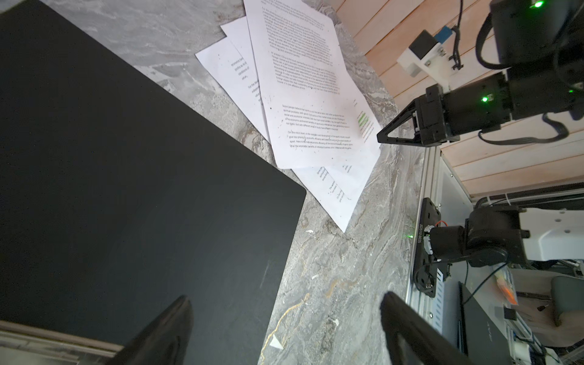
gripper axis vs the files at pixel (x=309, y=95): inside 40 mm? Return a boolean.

False

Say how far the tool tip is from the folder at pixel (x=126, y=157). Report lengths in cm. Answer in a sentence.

From the end effector fingertips to the folder at pixel (x=126, y=157) it is 18.2 cm.

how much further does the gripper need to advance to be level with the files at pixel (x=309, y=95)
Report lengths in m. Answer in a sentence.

Measured along the approach axis, the fingertips are short of the files at pixel (x=309, y=95) by 0.305 m.

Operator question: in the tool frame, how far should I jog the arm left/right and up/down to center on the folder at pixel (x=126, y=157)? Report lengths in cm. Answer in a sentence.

To line the gripper up with the folder at pixel (x=126, y=157) in its own frame, it should move 13.9 cm left and 2.9 cm up.

